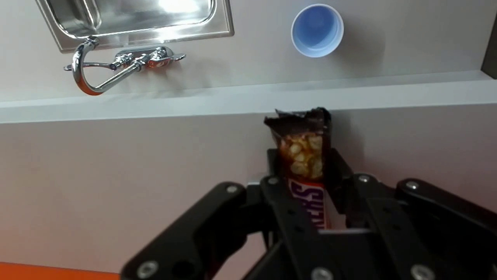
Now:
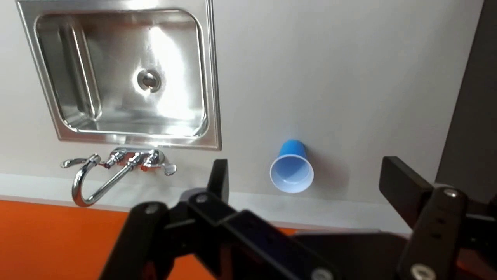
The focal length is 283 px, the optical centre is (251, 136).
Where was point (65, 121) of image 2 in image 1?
[61, 26]
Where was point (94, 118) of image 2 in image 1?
[93, 27]
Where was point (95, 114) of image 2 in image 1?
[94, 22]
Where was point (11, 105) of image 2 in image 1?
[5, 19]
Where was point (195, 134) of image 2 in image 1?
[203, 20]
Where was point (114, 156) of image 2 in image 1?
[119, 58]
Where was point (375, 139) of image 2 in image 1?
out of view
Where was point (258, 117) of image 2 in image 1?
out of view
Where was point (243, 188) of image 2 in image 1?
[262, 78]
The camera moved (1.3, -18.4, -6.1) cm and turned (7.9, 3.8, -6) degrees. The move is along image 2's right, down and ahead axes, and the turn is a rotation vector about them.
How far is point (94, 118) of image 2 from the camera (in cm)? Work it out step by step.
Same point in image 1: (93, 27)
Lens distortion: small
With the camera's turn undone = (93, 27) rotated by (-7.9, -3.8, 6) degrees = (86, 50)
Shift in y = 50 − 118 = -68 px
Pixels from centre = 50 − 136 = -86 px
Depth = (focal length × move down − pixels from centre × move ahead) / shift = (283 × (-18.4) − (-86) × (-6.1)) / (-68) = (-5207.2 − 524.6) / (-68) = -5731.8 / (-68) = 84.3 cm
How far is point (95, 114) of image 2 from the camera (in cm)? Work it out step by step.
Same point in image 1: (94, 22)
Lens distortion: small
With the camera's turn undone = (94, 22) rotated by (-7.9, -3.8, 6) degrees = (88, 46)
Shift in y = 46 − 114 = -68 px
Pixels from centre = 46 − 136 = -90 px
Depth = (focal length × move down − pixels from centre × move ahead) / shift = (283 × (-18.4) − (-90) × (-6.1)) / (-68) = (-5207.2 − 549) / (-68) = -5756.2 / (-68) = 84.6 cm
